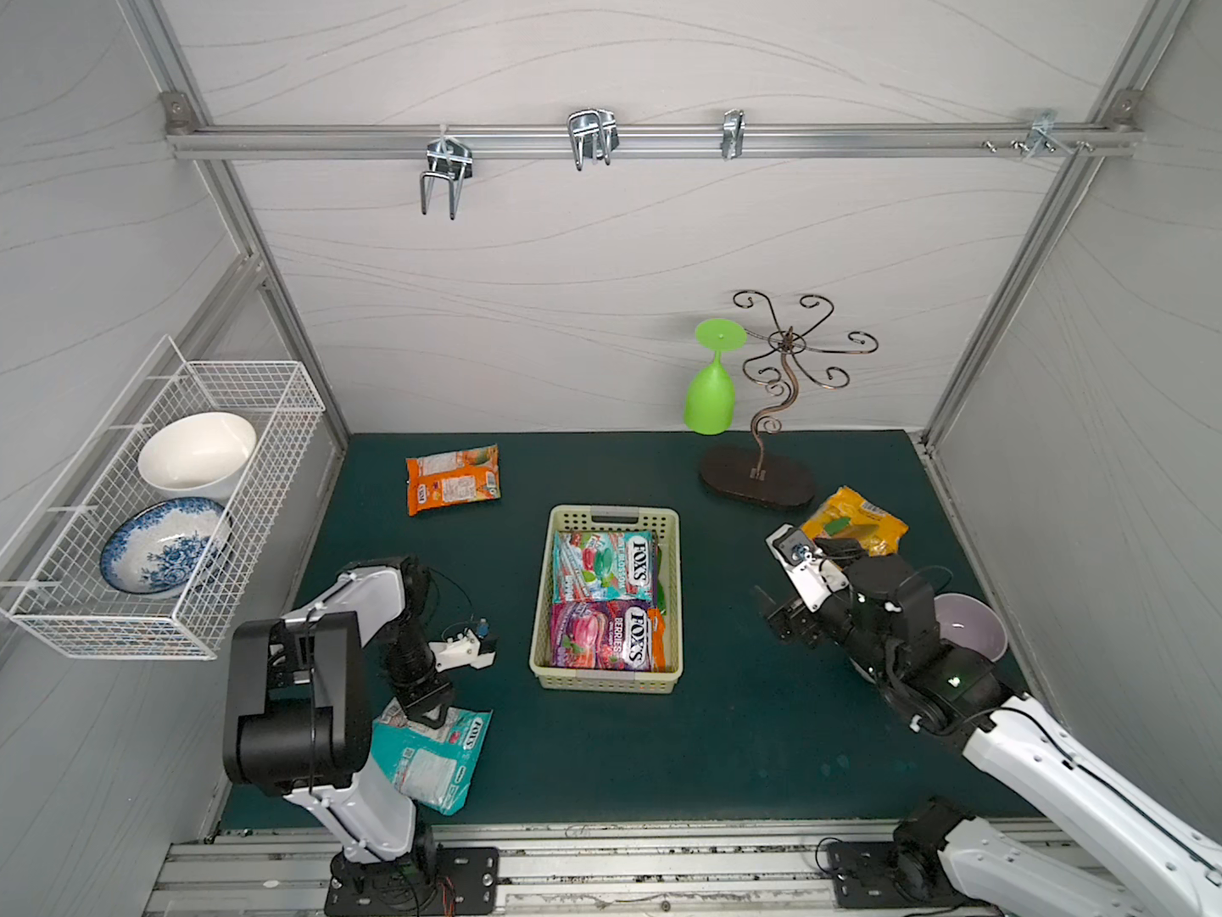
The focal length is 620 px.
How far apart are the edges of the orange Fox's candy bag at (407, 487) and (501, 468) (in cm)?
17.4
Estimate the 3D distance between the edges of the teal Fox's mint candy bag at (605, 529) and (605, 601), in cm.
12.0
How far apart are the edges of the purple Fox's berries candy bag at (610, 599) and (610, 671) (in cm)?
10.8
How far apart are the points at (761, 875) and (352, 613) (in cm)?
60.1
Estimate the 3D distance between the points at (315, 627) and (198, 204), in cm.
69.7
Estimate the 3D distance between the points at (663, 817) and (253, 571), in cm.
57.6
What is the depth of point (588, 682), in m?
0.886
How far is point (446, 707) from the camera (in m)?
0.830
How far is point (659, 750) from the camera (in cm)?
85.9
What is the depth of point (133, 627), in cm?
55.7
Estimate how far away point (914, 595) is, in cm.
54.7
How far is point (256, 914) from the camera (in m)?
0.738
